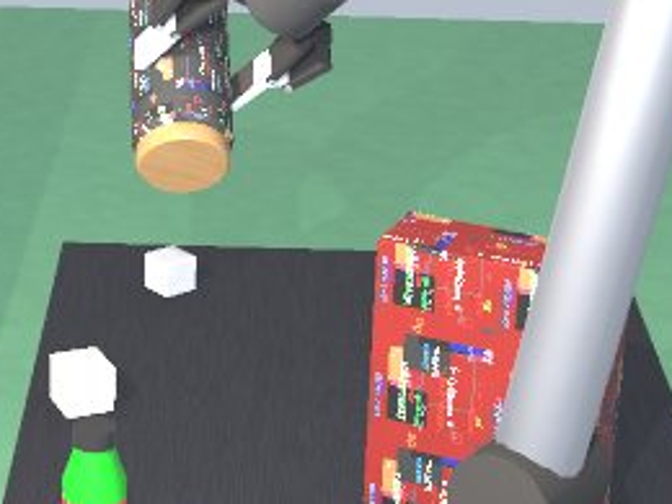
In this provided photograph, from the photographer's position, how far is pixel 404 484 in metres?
1.62

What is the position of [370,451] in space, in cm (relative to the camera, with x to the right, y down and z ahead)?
(2.6, 15.0, 162.3)

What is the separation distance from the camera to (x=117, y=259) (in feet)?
6.75

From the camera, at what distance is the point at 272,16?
142.2 cm

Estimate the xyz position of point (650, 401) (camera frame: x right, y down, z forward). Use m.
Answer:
(0.265, 0.127, 1.825)

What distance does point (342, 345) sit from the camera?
1903 mm

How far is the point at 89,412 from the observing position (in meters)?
1.75

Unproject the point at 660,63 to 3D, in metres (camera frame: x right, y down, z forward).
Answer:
(0.190, -0.111, 1.268)

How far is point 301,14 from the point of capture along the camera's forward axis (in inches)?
55.82

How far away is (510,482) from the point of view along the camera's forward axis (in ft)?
4.59

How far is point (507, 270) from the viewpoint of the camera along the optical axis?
1.52 meters

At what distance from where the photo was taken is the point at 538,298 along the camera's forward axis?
4.489 feet
